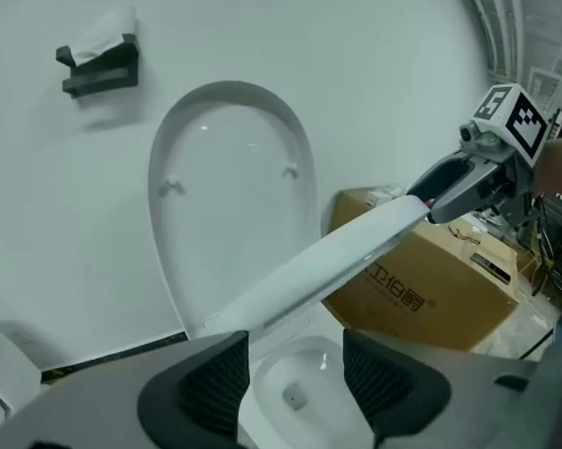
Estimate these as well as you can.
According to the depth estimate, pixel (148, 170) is 251 mm from the camera.
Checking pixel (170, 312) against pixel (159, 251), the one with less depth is pixel (159, 251).
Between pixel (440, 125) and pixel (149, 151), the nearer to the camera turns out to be pixel (149, 151).
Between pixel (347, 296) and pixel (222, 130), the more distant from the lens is pixel (347, 296).
